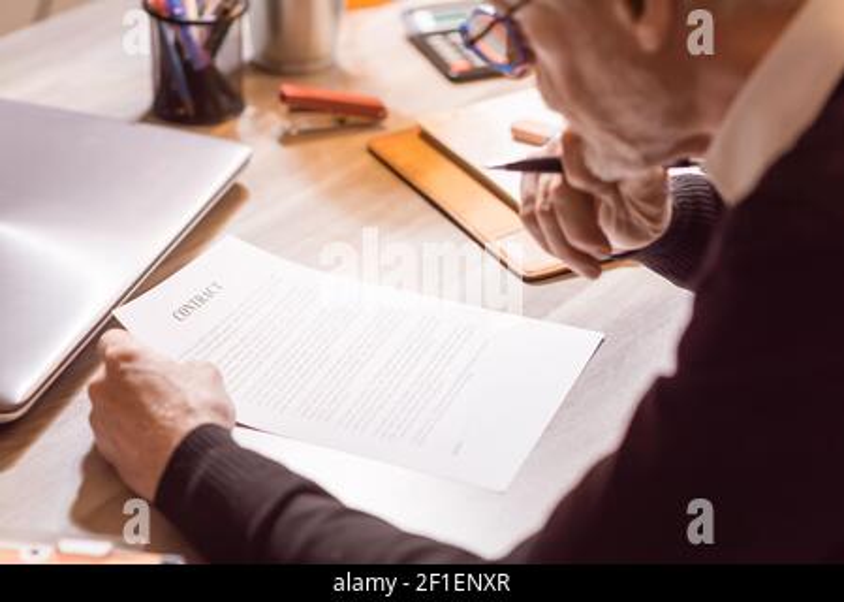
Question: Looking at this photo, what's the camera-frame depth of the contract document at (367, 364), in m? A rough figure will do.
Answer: 1.17 meters.

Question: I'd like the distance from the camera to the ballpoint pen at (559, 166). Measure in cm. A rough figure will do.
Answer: 117 centimeters.

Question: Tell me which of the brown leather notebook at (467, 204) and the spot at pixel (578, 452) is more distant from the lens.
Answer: The brown leather notebook at (467, 204).

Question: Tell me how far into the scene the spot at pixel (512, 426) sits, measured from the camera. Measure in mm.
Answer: 1134 millimeters.

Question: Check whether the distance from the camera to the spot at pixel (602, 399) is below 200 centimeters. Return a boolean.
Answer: True

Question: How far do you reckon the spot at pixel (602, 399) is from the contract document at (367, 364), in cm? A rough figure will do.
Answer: 16 centimeters.

